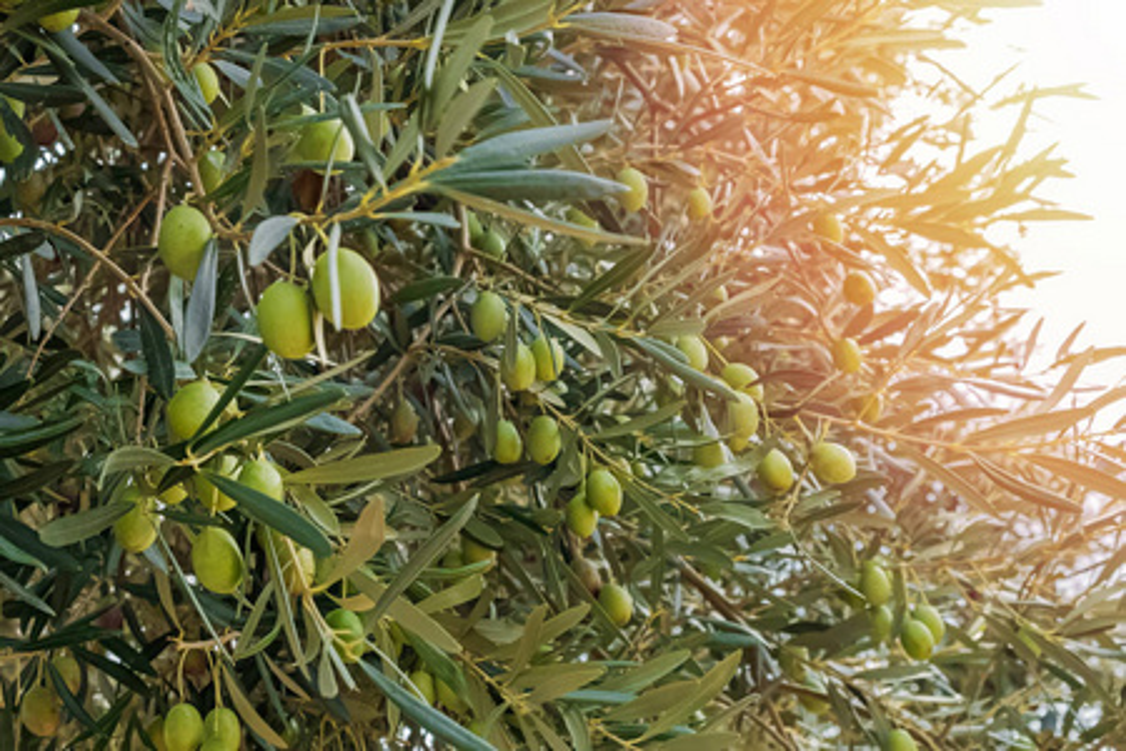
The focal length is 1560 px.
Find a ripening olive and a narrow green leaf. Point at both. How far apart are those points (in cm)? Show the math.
Ripening olive: pixel (349, 289), depth ≈ 45.9 cm
Narrow green leaf: pixel (369, 466), depth ≈ 49.7 cm
Difference across the image ≈ 5.4 cm
Depth difference = 49.7 - 45.9 = 3.8 cm
Distance = √(difference across the image² + depth difference²) = √(5.4² + 3.8²) = 6.6 cm
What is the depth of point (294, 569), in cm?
51.8
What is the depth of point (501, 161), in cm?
42.2
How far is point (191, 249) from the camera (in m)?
0.481
